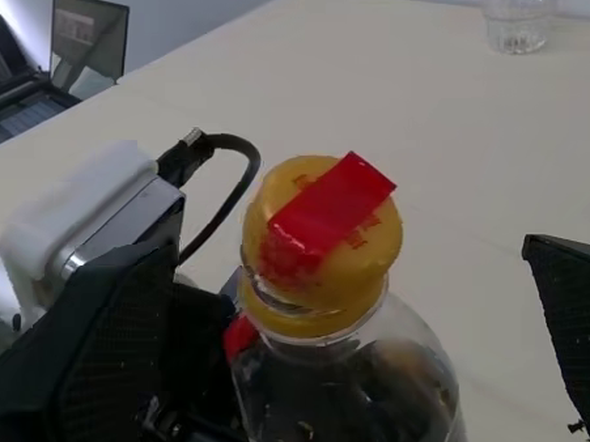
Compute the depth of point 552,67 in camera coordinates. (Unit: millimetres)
532 mm or so.

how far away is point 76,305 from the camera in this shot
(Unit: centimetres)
Roughly 7.1 cm.

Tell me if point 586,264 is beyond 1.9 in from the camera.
yes

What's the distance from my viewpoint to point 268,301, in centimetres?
I'd estimate 9.3 cm.

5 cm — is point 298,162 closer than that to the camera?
no

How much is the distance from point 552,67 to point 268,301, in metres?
approx 0.548 m

